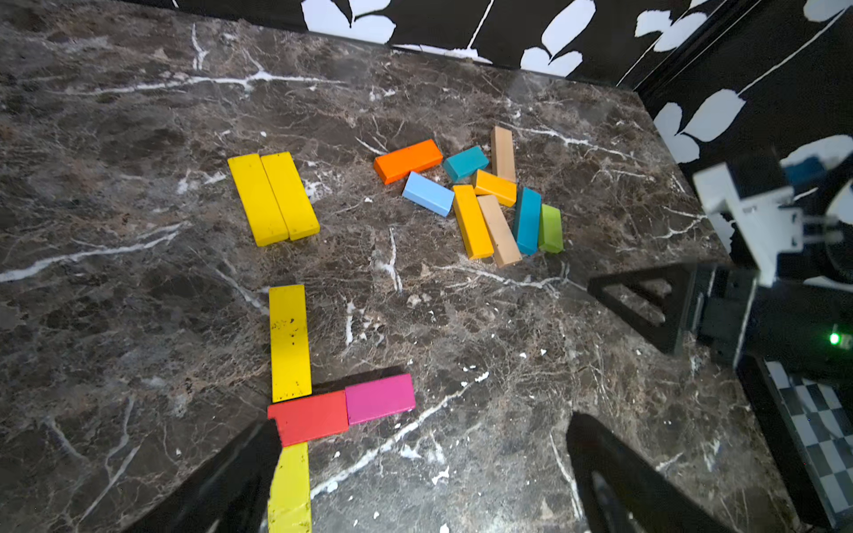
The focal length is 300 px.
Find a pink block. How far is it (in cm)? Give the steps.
Position in the image: (377, 398)
Endpoints: (346, 406), (413, 391)
Size in the image = sqrt((413 - 346)^2 + (406 - 391)^2) = 69 px
Real size ≈ 5.9 cm
Distance from the camera = focal length * real size / size in the image = 300 * 5.9 / 69 = 25.7 cm
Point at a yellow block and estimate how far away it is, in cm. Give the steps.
Position in the image: (265, 217)
Endpoints: (243, 155), (274, 242)
Size in the image = sqrt((274 - 243)^2 + (242 - 155)^2) = 92 px
Real size ≈ 9.4 cm
Distance from the camera = focal length * real size / size in the image = 300 * 9.4 / 92 = 30.7 cm
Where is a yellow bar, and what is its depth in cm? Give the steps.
Position in the image: (466, 208)
Endpoints: (459, 185), (482, 257)
Size in the image = sqrt((482 - 459)^2 + (257 - 185)^2) = 76 px
Real size ≈ 9.4 cm
Distance from the camera = focal length * real size / size in the image = 300 * 9.4 / 76 = 37.1 cm
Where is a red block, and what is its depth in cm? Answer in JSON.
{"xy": [312, 417], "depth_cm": 24.0}
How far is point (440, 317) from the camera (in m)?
0.32
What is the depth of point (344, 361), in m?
0.28
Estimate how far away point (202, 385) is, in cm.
23.8
